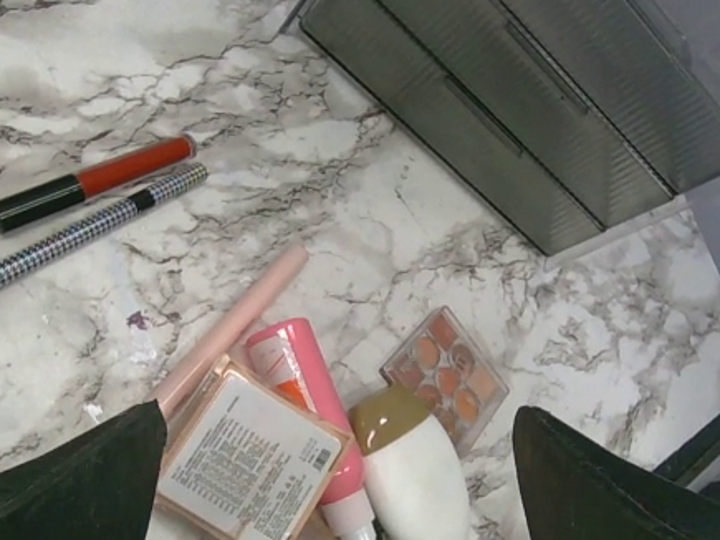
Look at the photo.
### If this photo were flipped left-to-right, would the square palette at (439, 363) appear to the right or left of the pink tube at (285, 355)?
left

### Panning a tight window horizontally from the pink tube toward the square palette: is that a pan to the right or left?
right

